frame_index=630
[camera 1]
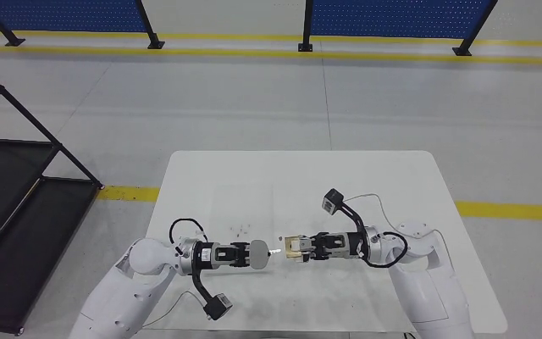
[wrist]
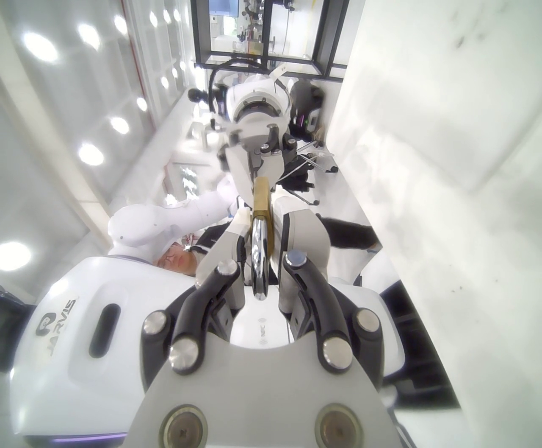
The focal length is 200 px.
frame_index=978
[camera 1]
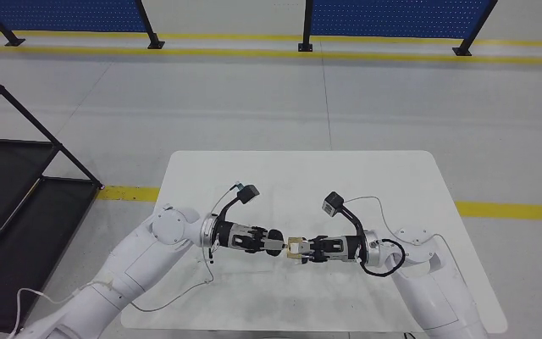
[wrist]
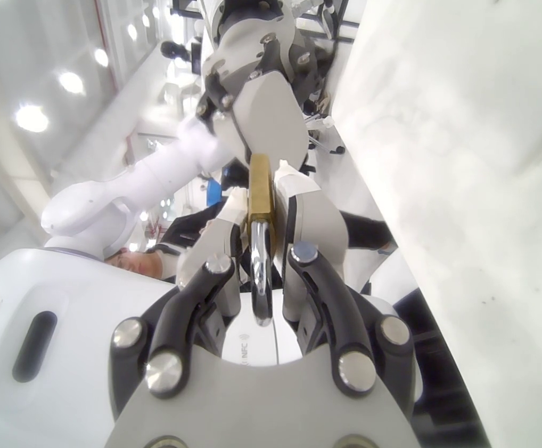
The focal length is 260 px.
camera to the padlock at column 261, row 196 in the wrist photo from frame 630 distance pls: about 11.6 cm
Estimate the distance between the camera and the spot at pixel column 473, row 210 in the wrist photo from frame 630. about 18.4 cm
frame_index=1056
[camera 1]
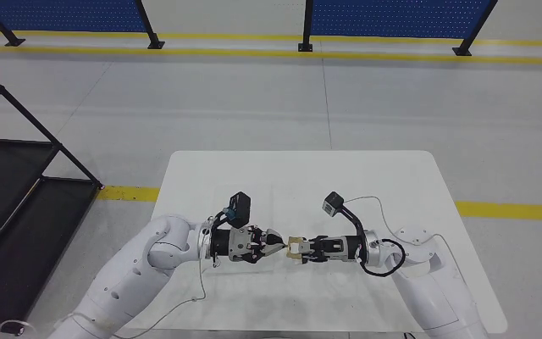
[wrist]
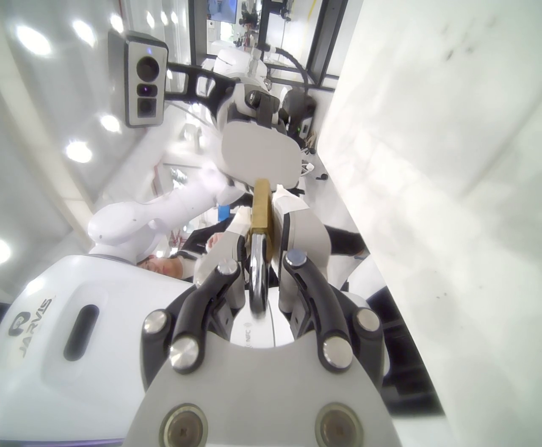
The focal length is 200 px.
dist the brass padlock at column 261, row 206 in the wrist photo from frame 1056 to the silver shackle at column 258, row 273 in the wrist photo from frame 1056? about 3.8 cm
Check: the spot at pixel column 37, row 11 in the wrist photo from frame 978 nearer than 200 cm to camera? no
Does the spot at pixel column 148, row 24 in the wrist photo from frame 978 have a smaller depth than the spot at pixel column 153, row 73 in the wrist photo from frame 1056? no
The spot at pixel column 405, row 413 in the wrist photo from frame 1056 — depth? about 48.5 cm
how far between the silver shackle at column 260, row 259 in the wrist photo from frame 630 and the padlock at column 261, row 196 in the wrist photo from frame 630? about 3.6 cm
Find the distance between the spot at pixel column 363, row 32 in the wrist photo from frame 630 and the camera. about 36.7 cm
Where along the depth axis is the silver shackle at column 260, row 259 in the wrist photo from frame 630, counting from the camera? about 10.1 cm
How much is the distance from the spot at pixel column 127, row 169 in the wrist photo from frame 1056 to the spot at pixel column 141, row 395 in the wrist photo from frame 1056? about 507.1 cm
